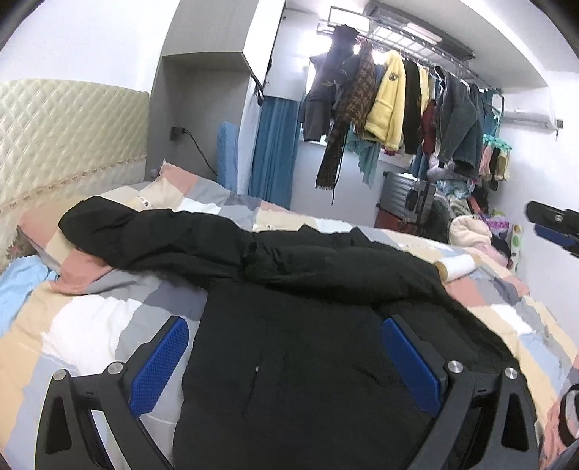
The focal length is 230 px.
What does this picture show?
A black garment is spread out on a bed with a patchwork-patterned cover, with a rack of hanging clothes behind it.
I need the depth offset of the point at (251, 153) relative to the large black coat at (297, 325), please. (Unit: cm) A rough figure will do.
161 centimeters more distance.
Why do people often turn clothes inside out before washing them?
It helps protect the outer side from fading and wear.
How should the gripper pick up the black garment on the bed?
Pinch a fold of fabric and lift gently.
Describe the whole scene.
A large black garment lies spread across a bed covered in pale, pink and grey patches, with gripper fingers with blue pads at the lower edge of the view. Behind the bed, many clothes hang from a rack near the ceiling, including a yellow one and several dark ones. There is a padded cream headboard on the left and a blue curtain at the back.
